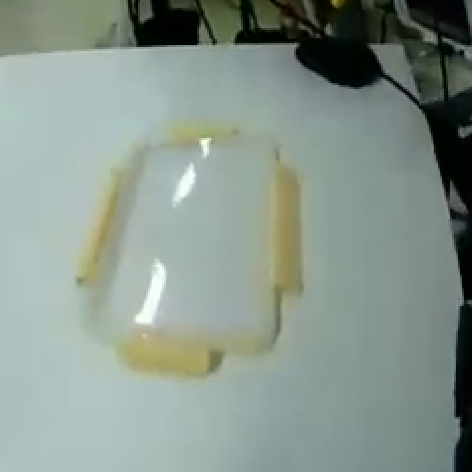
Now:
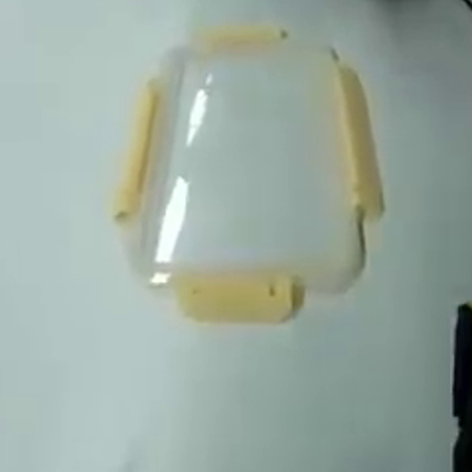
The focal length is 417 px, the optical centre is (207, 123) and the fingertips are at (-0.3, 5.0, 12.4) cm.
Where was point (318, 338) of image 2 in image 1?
[234, 394]
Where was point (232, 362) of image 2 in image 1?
[159, 408]
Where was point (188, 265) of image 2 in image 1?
[132, 326]
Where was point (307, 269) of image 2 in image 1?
[227, 336]
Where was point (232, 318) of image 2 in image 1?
[161, 372]
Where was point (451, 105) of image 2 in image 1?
[380, 199]
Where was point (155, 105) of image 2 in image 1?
[116, 189]
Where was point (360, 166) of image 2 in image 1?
[284, 252]
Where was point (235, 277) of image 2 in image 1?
[168, 338]
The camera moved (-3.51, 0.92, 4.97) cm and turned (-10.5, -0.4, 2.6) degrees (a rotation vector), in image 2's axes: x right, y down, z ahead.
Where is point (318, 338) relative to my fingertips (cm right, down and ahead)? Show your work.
Same point in image 1: (234, 394)
Lens distortion: too large to triangulate
Depth by eye ≈ 19.4 cm
Right of the camera ≈ 5.9 cm
Down from the camera ≈ 11.4 cm
From the fingertips = (right, down, depth) - fingertips = (5.9, 11.4, 19.4) - (-0.3, 5.0, 12.4) = (6.2, 6.4, 7.0) cm
Between the fingers? no
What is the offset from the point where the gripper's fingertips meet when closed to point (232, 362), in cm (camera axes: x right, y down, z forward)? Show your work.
Same point in image 1: (159, 408)
Lens distortion: too large to triangulate
Depth by eye ≈ 19.5 cm
Right of the camera ≈ 1.3 cm
Down from the camera ≈ 12.7 cm
From the fingertips = (right, down, depth) - fingertips = (1.3, 12.7, 19.5) - (-0.3, 5.0, 12.4) = (1.6, 7.7, 7.1) cm
Between the fingers? no
